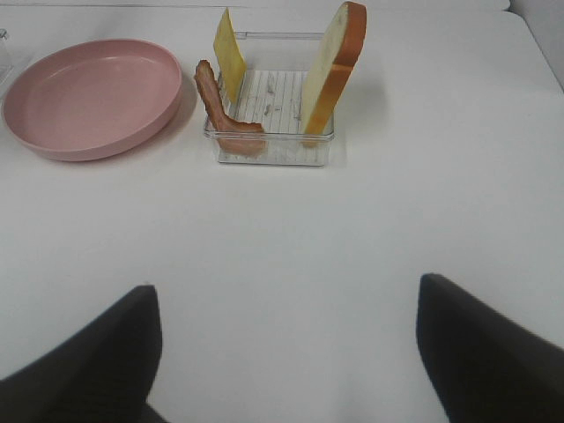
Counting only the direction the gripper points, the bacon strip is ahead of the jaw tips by 13 inches.
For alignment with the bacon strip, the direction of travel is left.
